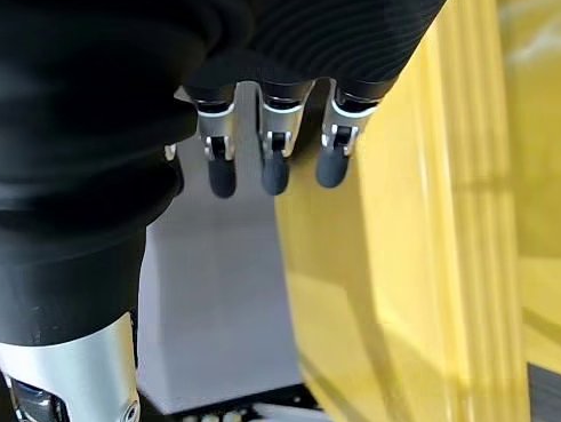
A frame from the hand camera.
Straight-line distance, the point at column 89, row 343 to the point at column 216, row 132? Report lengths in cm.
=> 11 cm
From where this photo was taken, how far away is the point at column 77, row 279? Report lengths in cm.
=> 6 cm
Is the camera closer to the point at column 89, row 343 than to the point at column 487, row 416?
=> yes
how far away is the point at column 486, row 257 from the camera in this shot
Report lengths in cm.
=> 16 cm
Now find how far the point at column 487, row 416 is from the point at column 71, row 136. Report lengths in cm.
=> 20 cm
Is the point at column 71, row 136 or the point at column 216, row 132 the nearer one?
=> the point at column 71, row 136
